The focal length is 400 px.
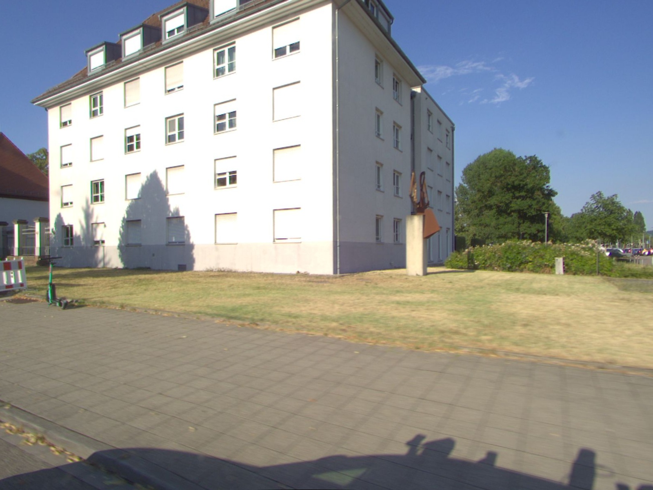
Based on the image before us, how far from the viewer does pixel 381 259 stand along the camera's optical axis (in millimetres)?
21648

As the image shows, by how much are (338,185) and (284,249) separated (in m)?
3.71

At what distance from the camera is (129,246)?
78.3ft

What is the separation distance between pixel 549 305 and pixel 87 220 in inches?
1066

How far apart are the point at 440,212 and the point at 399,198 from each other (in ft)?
31.8

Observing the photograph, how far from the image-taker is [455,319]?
749 cm

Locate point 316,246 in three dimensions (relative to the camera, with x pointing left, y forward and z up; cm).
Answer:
(46, 1736, -7)

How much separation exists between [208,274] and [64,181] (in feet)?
56.6

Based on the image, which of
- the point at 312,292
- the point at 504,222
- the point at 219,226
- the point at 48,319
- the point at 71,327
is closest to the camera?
the point at 71,327

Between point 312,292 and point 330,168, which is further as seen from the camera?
point 330,168

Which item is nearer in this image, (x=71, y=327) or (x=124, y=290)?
(x=71, y=327)

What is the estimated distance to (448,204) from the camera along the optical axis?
35913mm

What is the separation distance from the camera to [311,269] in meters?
17.5

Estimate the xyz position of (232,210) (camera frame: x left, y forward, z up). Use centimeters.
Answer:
(471, 1972, 163)

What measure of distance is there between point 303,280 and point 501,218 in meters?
61.5

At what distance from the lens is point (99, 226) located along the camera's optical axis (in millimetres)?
25604

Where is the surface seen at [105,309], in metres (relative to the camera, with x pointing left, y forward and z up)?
(5.33, 9.34, -1.49)

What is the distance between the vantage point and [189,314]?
27.3 feet

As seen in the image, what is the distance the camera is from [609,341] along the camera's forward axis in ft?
19.4

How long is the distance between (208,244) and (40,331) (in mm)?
13551

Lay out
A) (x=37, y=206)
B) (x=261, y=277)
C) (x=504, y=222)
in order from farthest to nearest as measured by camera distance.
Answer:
1. (x=504, y=222)
2. (x=37, y=206)
3. (x=261, y=277)

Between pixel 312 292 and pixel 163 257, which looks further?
pixel 163 257

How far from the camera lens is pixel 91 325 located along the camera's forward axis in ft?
25.0
